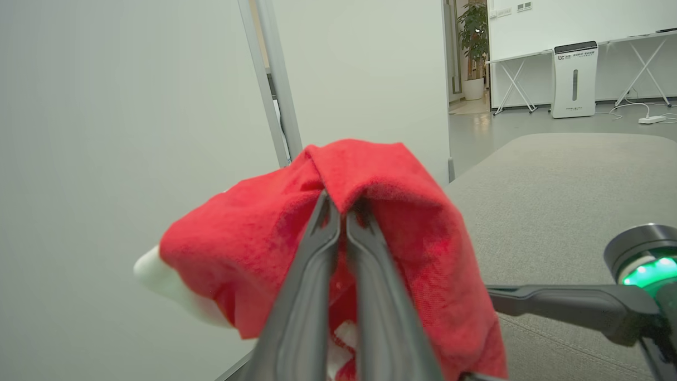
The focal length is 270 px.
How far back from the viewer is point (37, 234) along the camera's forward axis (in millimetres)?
403

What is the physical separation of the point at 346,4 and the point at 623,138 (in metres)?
1.006

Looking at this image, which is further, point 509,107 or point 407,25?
point 509,107

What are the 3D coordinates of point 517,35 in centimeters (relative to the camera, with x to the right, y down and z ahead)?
(213.9, -185.0, 314.1)

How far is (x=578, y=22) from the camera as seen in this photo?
8.877 ft

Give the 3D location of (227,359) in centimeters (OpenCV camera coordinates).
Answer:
(-27.1, 41.5, 66.9)

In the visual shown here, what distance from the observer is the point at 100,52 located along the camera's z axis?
427 mm

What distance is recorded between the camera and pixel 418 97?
3.802 feet

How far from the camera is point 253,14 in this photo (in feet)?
2.025

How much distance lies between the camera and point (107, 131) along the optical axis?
0.453 metres

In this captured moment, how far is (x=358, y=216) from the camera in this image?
0.088m

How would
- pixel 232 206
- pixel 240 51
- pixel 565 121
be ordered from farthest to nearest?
pixel 565 121
pixel 240 51
pixel 232 206

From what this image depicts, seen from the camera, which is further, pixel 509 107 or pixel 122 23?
pixel 509 107

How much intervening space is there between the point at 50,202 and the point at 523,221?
0.828 meters

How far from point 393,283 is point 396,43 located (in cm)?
112.8

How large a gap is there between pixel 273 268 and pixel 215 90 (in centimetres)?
60.0

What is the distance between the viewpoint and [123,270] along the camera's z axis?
49.6 cm

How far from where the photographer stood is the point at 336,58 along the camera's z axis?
2.655 ft

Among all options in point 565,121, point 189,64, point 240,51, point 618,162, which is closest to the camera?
point 189,64

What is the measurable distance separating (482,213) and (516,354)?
0.286m

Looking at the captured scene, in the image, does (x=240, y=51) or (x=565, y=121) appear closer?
(x=240, y=51)

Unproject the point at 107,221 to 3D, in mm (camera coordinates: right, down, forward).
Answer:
(-410, 55, 469)

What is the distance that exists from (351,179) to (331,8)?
2.827ft
